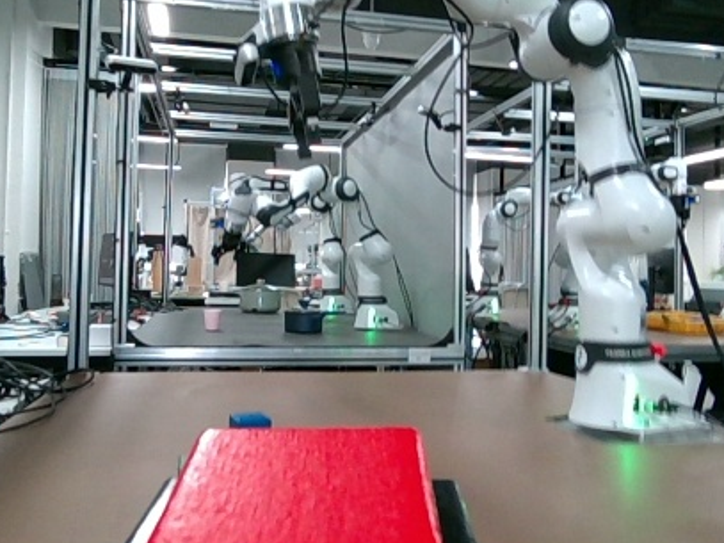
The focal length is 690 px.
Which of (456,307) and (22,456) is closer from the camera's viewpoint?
(22,456)

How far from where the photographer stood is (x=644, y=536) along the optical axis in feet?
2.287

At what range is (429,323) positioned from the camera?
2.846m

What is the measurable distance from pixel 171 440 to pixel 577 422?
0.669m

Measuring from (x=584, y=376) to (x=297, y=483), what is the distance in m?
1.123

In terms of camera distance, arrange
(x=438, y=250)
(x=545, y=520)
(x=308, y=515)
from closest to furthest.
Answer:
1. (x=308, y=515)
2. (x=545, y=520)
3. (x=438, y=250)

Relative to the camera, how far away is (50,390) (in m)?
1.424

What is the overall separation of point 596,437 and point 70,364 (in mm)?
1182

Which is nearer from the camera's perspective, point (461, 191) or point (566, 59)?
point (566, 59)

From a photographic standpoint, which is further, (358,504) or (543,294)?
(543,294)

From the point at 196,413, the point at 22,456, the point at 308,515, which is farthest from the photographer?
the point at 196,413

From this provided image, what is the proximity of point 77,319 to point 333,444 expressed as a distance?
5.370ft

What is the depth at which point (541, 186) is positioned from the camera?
1.884 metres

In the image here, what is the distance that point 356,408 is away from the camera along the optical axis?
130.7cm

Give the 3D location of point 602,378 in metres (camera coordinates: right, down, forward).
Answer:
(0.397, 0.176, 1.147)

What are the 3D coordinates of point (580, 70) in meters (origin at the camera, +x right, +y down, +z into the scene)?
(0.374, -0.344, 1.170)

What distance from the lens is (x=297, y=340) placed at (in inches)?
103.50

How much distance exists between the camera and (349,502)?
0.125 metres

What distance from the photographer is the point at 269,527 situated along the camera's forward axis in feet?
0.388

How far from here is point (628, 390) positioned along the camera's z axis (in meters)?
1.116

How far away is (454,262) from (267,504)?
2.494m

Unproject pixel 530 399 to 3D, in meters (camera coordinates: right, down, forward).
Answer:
(0.347, 0.263, 1.427)

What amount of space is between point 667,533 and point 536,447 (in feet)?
1.104
